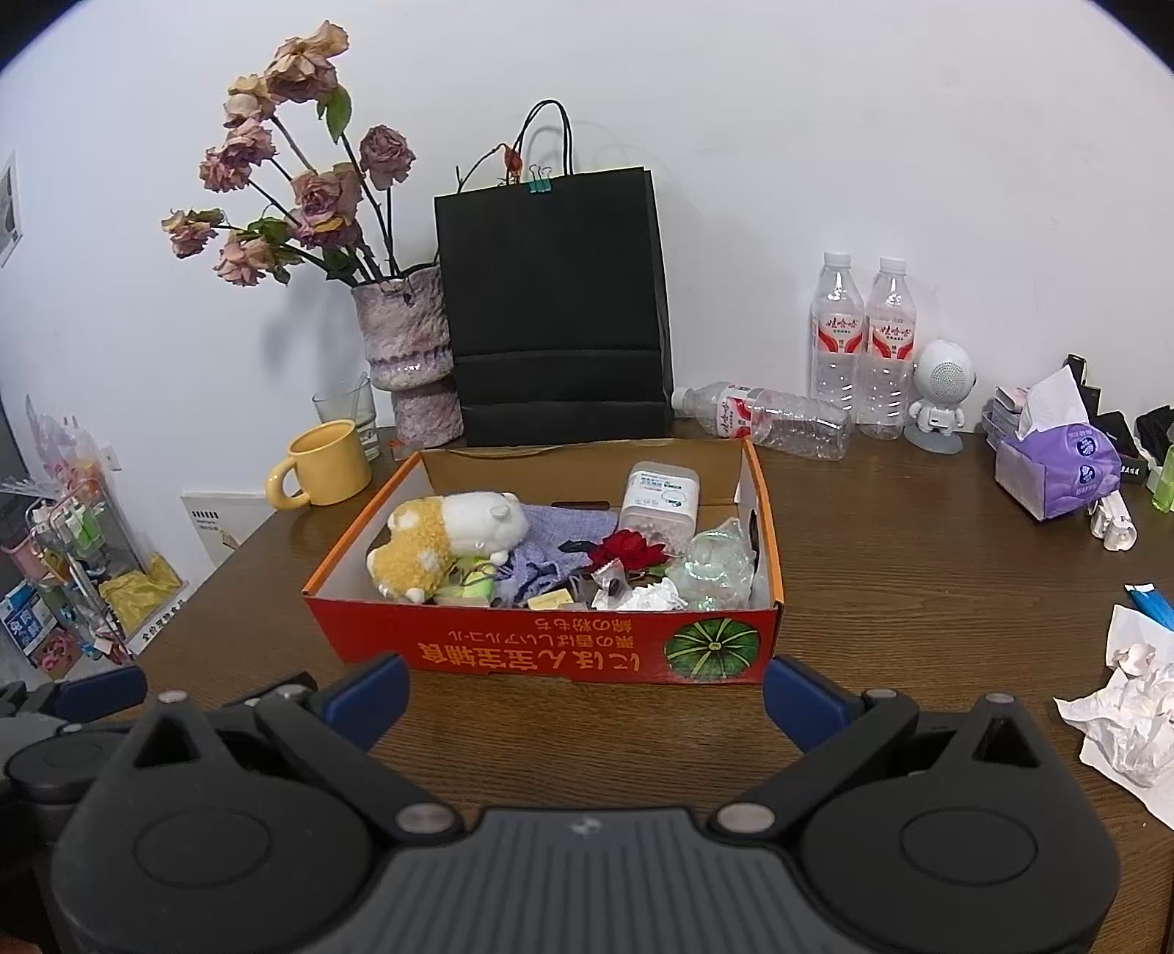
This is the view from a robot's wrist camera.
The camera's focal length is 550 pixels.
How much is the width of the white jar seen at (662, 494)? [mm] 61 millimeters
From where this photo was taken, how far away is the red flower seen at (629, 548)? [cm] 42.2 centimeters
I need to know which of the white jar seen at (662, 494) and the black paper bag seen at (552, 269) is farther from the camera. the black paper bag
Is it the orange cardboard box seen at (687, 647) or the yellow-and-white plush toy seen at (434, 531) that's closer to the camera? the orange cardboard box
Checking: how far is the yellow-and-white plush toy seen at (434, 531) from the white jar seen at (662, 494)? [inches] 7.6 inches
